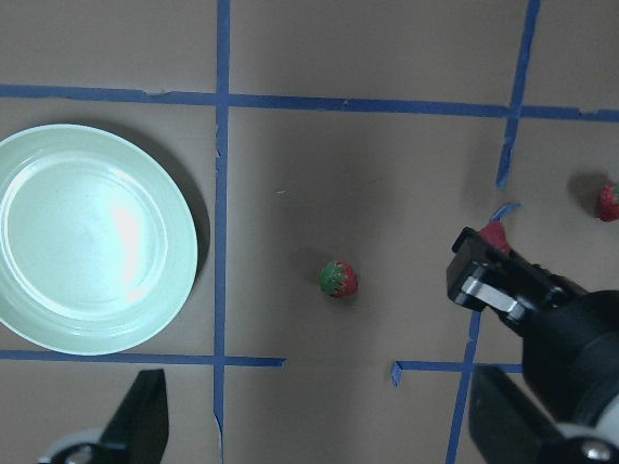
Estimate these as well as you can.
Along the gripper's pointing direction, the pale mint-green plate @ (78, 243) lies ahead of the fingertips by 27.7 centimeters.
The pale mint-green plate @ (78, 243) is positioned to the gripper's left.
